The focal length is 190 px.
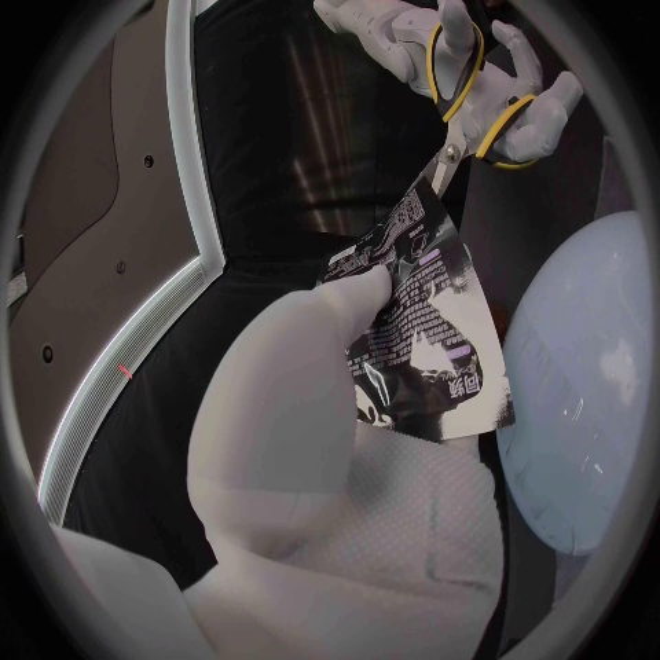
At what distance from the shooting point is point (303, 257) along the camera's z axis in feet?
4.293

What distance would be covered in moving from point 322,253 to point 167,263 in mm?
1157

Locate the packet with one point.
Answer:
[428, 345]

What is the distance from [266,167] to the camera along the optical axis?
0.997 meters

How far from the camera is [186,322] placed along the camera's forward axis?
44.10 inches

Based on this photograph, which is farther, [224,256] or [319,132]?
[224,256]

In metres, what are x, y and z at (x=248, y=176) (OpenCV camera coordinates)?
(-0.574, -0.857, 1.041)

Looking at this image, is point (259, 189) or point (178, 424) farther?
point (259, 189)

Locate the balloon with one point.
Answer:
(593, 387)

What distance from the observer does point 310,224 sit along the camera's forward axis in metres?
1.167

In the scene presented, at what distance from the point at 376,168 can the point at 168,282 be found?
5.108 feet

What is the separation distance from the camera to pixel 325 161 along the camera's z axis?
0.924 meters

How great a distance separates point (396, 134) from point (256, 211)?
39.75 inches

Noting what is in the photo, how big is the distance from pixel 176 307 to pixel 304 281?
1.044 meters

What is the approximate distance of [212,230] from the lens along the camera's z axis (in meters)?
1.151

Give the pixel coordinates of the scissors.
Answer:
[466, 92]

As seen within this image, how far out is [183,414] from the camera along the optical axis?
0.707 m

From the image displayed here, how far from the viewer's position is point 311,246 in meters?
1.244

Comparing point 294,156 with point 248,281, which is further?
point 248,281

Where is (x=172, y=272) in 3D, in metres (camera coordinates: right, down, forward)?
(-1.206, -0.357, 1.080)
